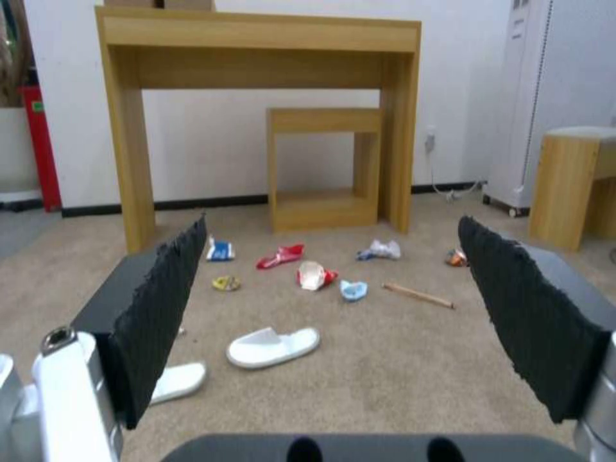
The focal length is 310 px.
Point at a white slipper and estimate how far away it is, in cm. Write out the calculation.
Position in the image: (262, 348)
Edges: (228, 359), (317, 331)
Size in the image = sqrt((317 - 228)**2 + (359 - 331)**2) = 93 px
Actual size ~ 25.9 cm
Depth = focal length * actual size / size in the image = 310 * 25.9 / 93 = 86.3 cm
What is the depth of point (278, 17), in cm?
130.6
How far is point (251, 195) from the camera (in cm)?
205.4
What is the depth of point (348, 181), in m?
2.16
